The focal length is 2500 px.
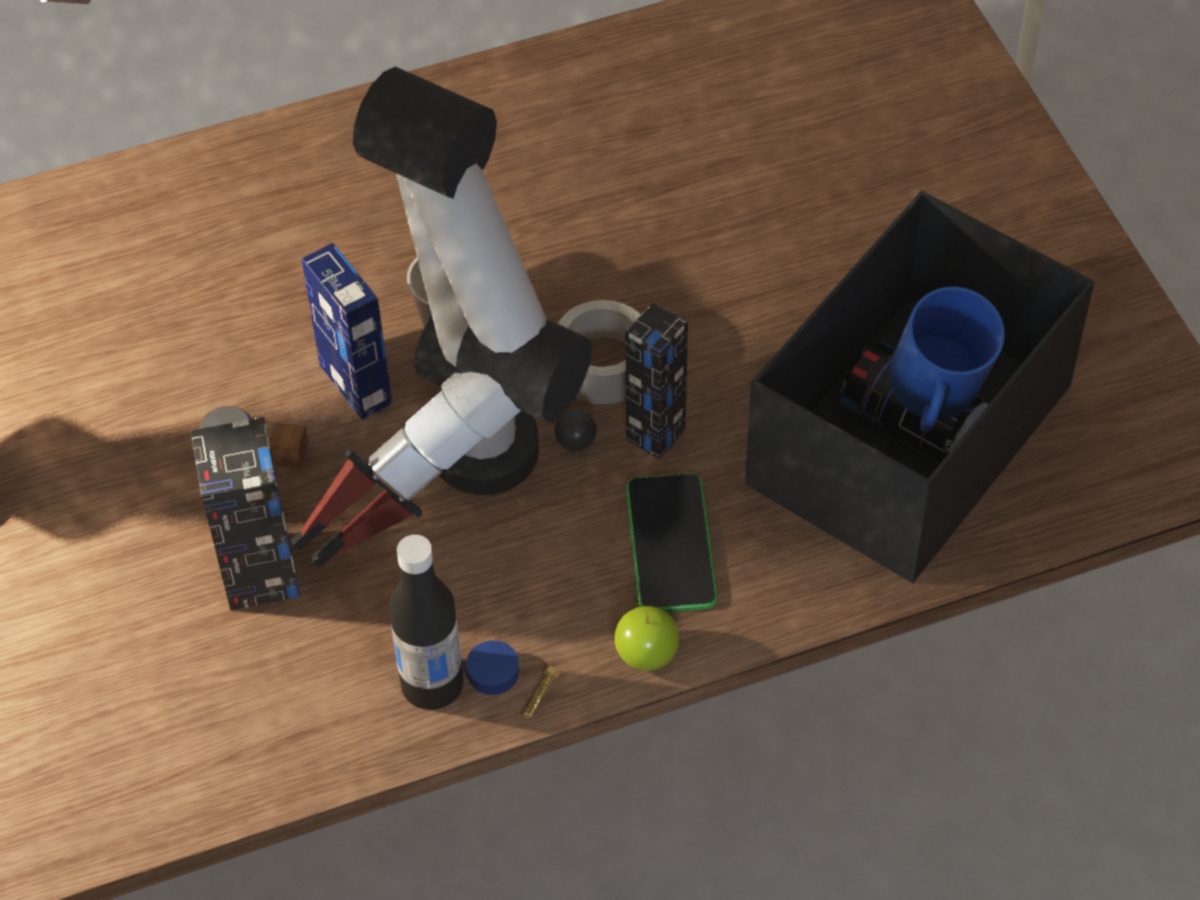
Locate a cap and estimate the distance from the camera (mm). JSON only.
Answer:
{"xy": [492, 667], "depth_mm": 2375}

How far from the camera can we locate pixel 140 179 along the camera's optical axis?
2.767 meters

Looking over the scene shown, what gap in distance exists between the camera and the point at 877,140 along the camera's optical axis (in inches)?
109.68

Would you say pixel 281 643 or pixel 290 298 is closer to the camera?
pixel 281 643

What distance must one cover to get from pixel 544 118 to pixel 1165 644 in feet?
3.629

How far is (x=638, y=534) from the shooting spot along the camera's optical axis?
2473 mm

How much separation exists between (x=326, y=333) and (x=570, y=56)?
53.6cm

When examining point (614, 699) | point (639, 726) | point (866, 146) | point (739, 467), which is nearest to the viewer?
point (614, 699)

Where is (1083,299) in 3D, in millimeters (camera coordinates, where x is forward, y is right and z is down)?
(2444, 472, -147)

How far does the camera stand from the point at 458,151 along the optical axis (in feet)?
6.778

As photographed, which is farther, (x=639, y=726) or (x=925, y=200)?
(x=639, y=726)

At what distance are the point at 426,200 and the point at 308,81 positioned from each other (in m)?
1.824

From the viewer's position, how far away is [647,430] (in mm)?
2509

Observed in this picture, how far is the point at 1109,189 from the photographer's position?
3714mm

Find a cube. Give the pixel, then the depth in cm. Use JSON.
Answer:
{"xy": [288, 444], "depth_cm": 251.4}

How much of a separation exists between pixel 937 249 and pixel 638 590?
1.561 feet

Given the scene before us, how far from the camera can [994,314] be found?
7.822 ft

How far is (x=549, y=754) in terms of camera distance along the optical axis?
3173 millimetres

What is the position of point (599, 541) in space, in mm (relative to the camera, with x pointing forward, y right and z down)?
(2479, -1, 91)
